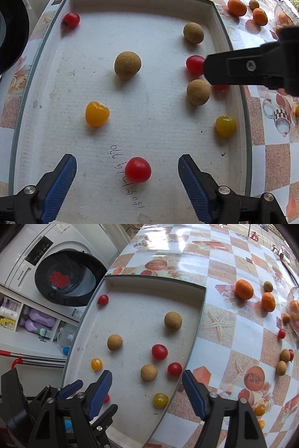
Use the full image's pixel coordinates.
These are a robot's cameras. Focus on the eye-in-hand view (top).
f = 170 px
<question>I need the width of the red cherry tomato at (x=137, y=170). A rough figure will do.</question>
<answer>About 22 mm.</answer>
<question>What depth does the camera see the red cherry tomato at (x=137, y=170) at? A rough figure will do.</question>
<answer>About 127 mm.</answer>
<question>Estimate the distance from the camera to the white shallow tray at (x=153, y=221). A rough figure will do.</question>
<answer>About 128 mm.</answer>
